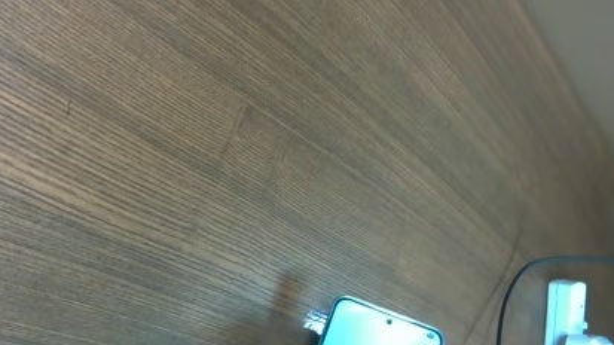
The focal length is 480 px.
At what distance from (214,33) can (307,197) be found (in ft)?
0.377

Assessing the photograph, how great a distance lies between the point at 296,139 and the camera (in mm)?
312

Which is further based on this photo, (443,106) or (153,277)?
(443,106)

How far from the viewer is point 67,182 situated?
0.215 m

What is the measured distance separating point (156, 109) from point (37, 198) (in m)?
0.073

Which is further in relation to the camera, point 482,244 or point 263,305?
point 482,244

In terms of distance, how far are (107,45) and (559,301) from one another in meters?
0.540

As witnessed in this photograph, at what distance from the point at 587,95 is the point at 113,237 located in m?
0.614

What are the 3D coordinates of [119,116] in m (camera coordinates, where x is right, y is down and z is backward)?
(-0.092, -0.027, -0.234)

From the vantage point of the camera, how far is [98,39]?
0.229 meters

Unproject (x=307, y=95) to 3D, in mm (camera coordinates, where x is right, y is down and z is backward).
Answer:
(-1, -49, -319)

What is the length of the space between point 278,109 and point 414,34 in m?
0.159

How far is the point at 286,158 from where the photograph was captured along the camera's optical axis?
305mm

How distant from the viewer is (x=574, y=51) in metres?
0.572

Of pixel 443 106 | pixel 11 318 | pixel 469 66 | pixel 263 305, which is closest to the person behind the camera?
pixel 11 318

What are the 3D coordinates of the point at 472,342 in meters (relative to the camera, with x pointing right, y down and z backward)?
(0.153, 0.159, -0.447)

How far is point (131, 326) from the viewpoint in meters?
0.230

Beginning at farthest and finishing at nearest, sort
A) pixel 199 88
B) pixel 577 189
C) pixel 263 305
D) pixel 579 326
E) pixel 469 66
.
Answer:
pixel 577 189 → pixel 579 326 → pixel 469 66 → pixel 263 305 → pixel 199 88

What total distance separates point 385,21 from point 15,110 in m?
0.269

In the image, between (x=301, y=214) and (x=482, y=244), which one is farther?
(x=482, y=244)

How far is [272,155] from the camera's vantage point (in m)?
0.298

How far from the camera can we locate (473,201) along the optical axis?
1.495 ft

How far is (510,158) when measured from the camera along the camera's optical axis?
0.507 m
